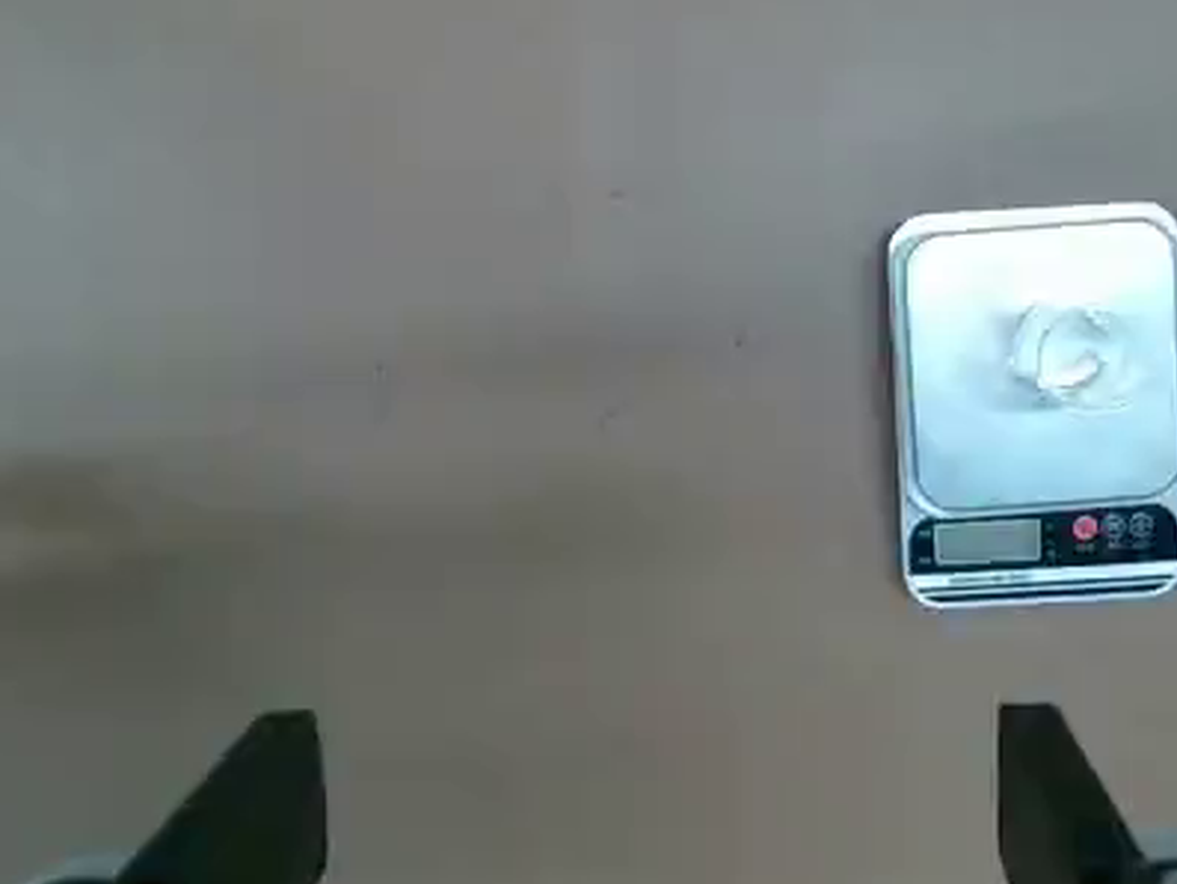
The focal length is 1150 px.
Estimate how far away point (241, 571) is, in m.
0.616
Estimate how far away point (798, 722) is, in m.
0.617
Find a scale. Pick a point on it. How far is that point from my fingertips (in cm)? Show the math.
Where the fingertips would meet: pixel (670, 713), depth ≈ 15.6 cm
Scale: pixel (1042, 401), depth ≈ 56.8 cm
Ahead = object depth - fingertip depth = 56.8 - 15.6 = 41.2 cm
Right of the fingertips ≈ 16.1 cm
Down from the fingertips ≈ -1.0 cm
Distance = sqrt(ahead^2 + right^2 + down^2) = sqrt(41.2^2 + 16.1^2 + (-1.0)^2) = 44.2 cm
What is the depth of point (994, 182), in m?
0.593
